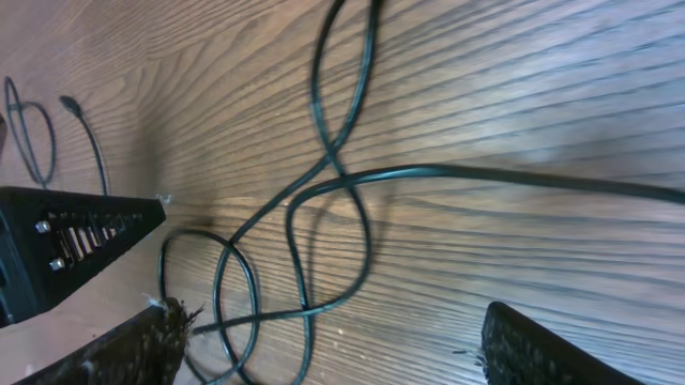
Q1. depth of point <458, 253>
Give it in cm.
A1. 16.9 cm.

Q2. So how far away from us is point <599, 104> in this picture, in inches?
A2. 5.2 in.

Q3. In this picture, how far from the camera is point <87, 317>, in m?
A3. 0.461 m.

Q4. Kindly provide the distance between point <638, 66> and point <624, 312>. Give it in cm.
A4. 9.3 cm.

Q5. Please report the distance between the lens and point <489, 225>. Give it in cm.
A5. 15.9 cm.

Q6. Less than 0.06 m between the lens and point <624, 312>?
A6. No.

